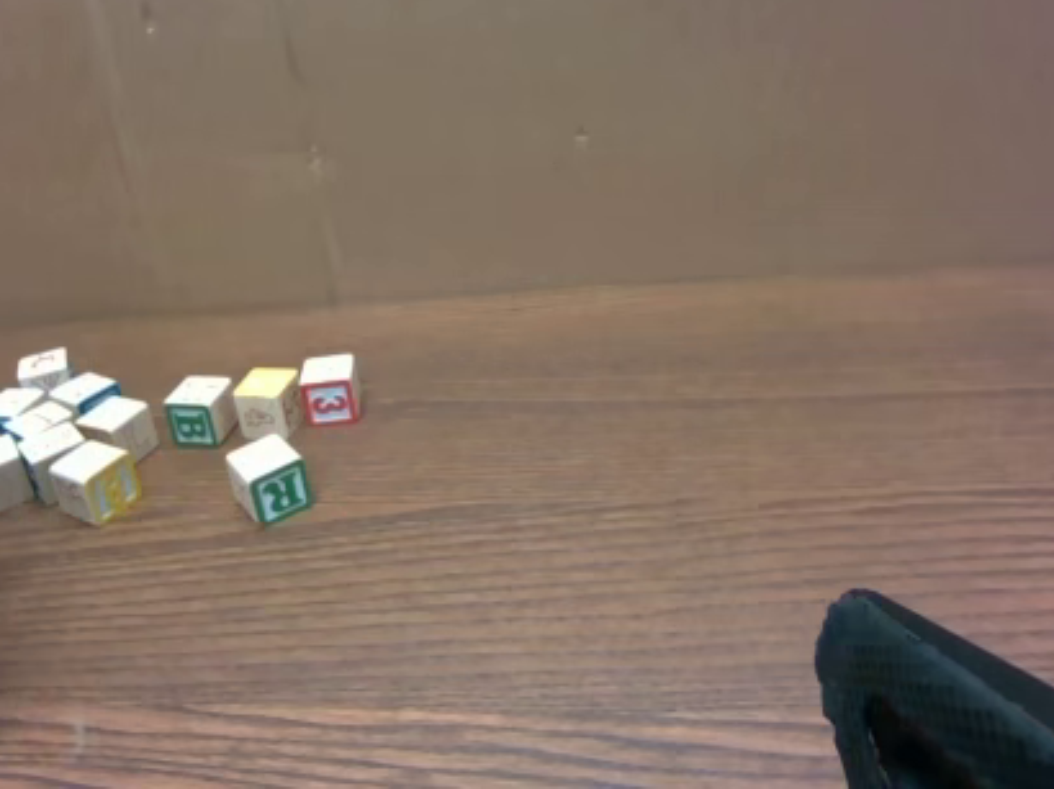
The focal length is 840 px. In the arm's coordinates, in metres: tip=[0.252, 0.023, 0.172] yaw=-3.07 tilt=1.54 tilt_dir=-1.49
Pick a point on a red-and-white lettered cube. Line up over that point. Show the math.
Red-and-white lettered cube: at (330, 379)
Where the gripper would land: below the picture
Offset right in the picture ≈ -0.075 m
Offset up in the picture ≈ 0.348 m
Picture right, in the arm's axes = (cos(yaw), sin(yaw)) = (cos(-3.07), sin(-3.07)) = (-0.997, -0.072)
Picture up, in the arm's axes = (-sin(yaw), cos(yaw)) = (0.072, -0.997)
Move = offset right * picture right + offset up * picture up = -0.075 * (-0.997, -0.072) + 0.348 * (0.072, -0.997) = (0.100, -0.342) m
Target = tip + move = (0.252, 0.023) + (0.100, -0.342) = (0.352, -0.319) m
Length of the move = sqrt(0.100^2 + (-0.342)^2) = 0.356 m
Already lined up (within 0.02 m)? 0.356 >= 0.02, so no
